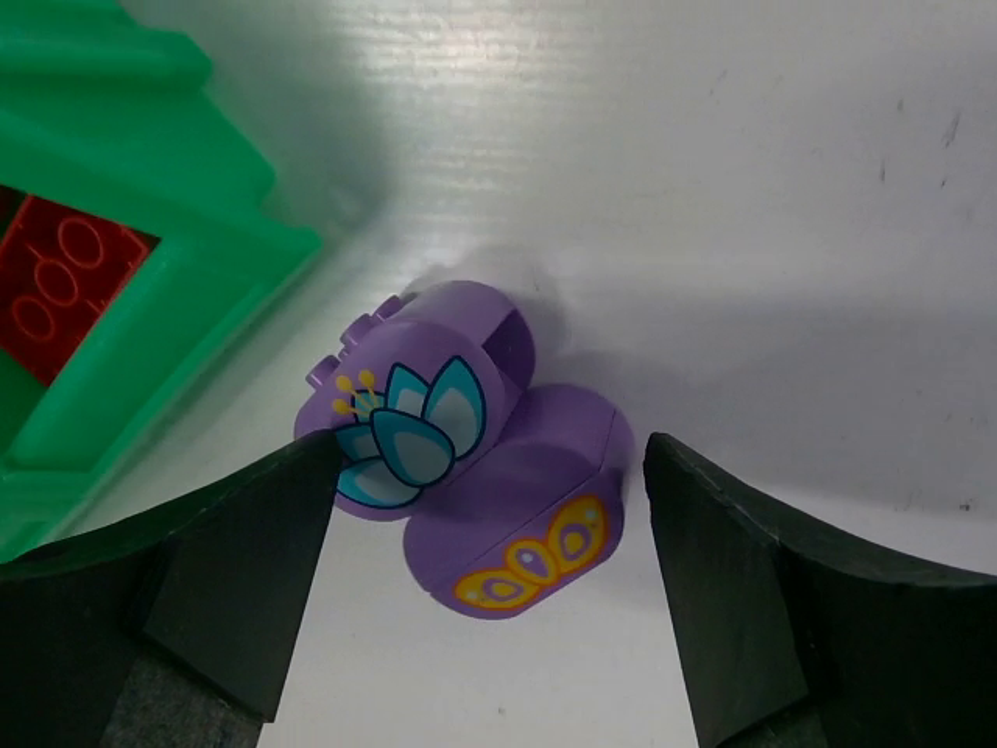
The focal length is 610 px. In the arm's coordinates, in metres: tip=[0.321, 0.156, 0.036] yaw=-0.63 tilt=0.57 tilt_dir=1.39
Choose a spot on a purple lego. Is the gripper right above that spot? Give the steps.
Purple lego: at (503, 471)
Where the gripper would land: (488, 446)
Gap right in the image ≈ 0.006 m
Gap up in the image ≈ 0.000 m
Image right, in the arm's axes = (cos(yaw), sin(yaw)) = (cos(-0.63), sin(-0.63)) = (0.808, -0.589)
Image up, in the arm's axes = (-sin(yaw), cos(yaw)) = (0.589, 0.808)
Move = gap right * image right + gap up * image up = 0.006 * (0.808, -0.589) + 0.000 * (0.589, 0.808) = (0.005, -0.004) m
Goal = tip + move = (0.321, 0.156) + (0.005, -0.004) = (0.326, 0.152) m
Distance to move = sqrt(0.005^2 + (-0.004)^2) = 0.006 m
Lined up (within 0.02 m)? 0.006 < 0.02, so yes
